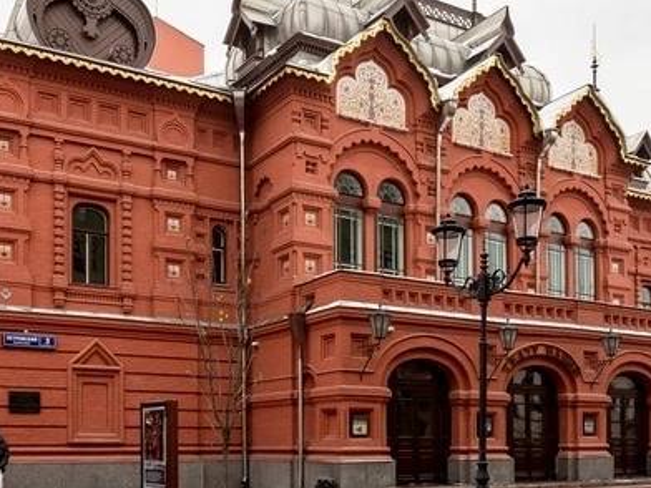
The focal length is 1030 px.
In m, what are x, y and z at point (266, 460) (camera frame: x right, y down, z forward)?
(-1.53, 5.56, 26.92)

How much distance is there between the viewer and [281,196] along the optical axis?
27.2m

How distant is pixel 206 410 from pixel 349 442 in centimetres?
548

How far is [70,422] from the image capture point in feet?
84.2

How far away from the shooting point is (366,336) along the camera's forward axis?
24.3 m

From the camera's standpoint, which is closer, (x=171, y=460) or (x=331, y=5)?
(x=171, y=460)

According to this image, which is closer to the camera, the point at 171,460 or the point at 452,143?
the point at 171,460

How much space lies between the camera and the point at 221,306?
28.5 meters

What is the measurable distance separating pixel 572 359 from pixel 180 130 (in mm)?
12317

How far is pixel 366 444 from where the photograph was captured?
79.4 ft

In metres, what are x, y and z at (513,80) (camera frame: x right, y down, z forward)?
(5.62, -4.89, 30.77)

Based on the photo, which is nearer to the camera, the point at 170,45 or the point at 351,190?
the point at 351,190

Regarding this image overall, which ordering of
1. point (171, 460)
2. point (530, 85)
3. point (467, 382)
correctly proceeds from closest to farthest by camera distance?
point (171, 460)
point (467, 382)
point (530, 85)

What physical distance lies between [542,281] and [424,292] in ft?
23.1

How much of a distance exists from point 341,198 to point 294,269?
8.76 feet

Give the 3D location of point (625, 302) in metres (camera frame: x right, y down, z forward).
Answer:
(9.72, 1.89, 34.05)

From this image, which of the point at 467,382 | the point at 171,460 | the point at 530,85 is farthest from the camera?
the point at 530,85

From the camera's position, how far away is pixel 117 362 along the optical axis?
2663cm

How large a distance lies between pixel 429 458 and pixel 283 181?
7.99 metres

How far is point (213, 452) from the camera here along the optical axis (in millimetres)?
28063

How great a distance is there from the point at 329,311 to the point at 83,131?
8.17 m

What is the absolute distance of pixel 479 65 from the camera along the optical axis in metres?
30.2

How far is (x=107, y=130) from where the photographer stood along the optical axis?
27109 mm
